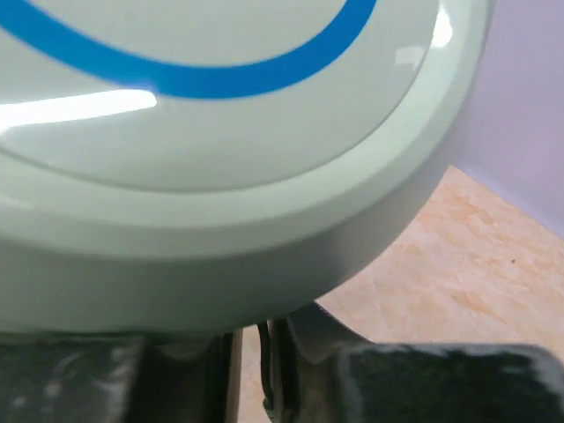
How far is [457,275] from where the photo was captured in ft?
1.601

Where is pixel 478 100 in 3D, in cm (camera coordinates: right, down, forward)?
(34.7, -19.8, 68.7)

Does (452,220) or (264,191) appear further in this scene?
(452,220)

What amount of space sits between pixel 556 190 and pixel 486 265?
217 mm

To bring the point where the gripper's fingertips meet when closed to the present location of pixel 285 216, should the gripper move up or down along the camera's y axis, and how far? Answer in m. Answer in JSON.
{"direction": "up", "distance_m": 0.021}

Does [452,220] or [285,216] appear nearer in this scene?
[285,216]

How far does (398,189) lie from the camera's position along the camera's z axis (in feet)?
0.235

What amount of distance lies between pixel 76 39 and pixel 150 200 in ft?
0.094

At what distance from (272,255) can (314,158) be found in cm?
1.8

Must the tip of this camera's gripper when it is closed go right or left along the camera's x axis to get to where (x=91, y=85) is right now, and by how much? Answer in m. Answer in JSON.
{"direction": "left", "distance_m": 0.020}

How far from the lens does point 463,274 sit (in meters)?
0.491

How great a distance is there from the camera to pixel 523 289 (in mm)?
487

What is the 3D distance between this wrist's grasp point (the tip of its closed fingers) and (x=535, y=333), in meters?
0.425

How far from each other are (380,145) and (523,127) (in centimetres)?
68.8

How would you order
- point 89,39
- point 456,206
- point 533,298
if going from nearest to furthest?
point 89,39 → point 533,298 → point 456,206

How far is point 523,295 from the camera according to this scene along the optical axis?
1.566 ft

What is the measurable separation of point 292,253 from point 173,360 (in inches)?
1.10

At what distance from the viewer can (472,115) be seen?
0.700 meters

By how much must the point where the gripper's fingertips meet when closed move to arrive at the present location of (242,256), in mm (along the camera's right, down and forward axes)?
(4, -14, -89)

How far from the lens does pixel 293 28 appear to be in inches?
2.78

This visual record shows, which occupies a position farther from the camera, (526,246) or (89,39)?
(526,246)

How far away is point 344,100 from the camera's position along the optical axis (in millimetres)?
71

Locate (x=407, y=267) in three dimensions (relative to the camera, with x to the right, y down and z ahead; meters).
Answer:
(0.157, 0.070, 0.485)

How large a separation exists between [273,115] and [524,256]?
0.589 meters

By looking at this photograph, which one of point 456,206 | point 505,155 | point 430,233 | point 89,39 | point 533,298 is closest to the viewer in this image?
point 89,39

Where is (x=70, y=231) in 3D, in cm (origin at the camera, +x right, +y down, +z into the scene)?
(-2.9, 0.3, 5.1)

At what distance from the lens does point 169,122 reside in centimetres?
6.0
